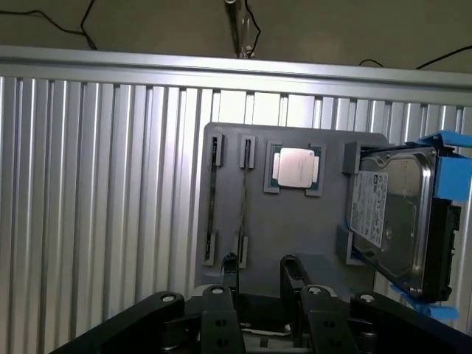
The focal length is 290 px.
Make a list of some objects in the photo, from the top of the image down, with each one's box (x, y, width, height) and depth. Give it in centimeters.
1. gray plastic tray: [195, 123, 193, 173], 33.2 cm
2. silver hard drive: [352, 147, 85, 147], 22.1 cm

